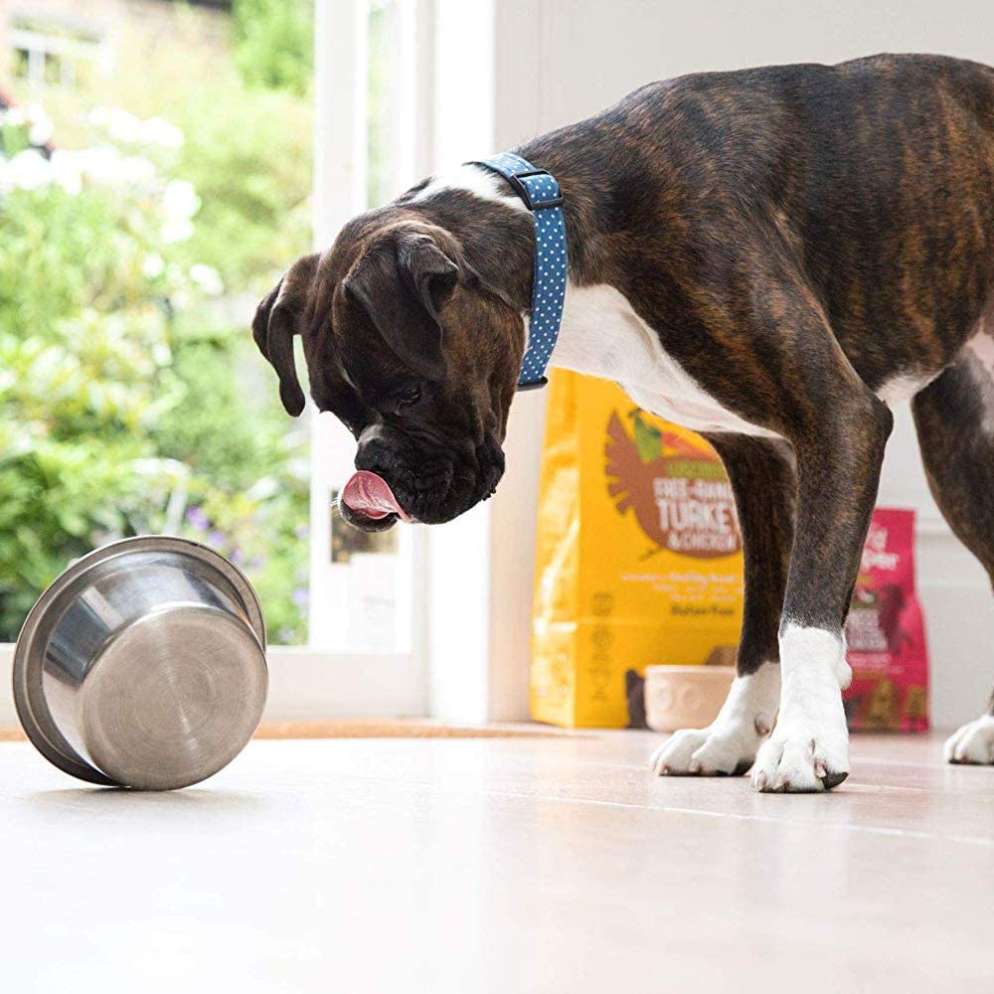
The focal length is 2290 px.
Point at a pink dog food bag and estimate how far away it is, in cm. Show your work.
Position in the image: (887, 633)
Endpoints: (887, 731), (889, 508)
Apparent size = √((889 - 887)² + (731 - 508)²) = 223 px
True size ≈ 20.7 cm
Depth = focal length · true size / apparent size = 2290 · 20.7 / 223 = 212.6 cm
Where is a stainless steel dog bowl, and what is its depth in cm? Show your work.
Position in the image: (143, 665)
Endpoints: (42, 752), (245, 578)
Apparent size = √((245 - 42)² + (752 - 578)²) = 267 px
True size ≈ 15.2 cm
Depth = focal length · true size / apparent size = 2290 · 15.2 / 267 = 130.4 cm
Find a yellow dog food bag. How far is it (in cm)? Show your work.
Position in the image: (626, 556)
Endpoints: (620, 726), (626, 395)
Apparent size = √((626 - 620)² + (726 - 395)²) = 331 px
True size ≈ 30.2 cm
Depth = focal length · true size / apparent size = 2290 · 30.2 / 331 = 208.9 cm
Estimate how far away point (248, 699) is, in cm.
130.7
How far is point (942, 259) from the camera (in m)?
1.510
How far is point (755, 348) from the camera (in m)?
1.391
